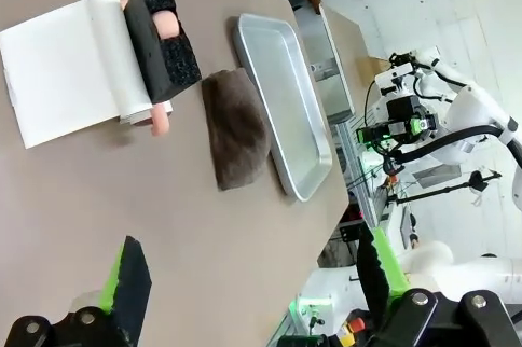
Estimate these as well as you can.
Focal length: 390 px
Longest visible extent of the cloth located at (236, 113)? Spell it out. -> sixteen centimetres
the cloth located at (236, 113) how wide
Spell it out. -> eight centimetres
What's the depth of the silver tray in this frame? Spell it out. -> eighty-one centimetres
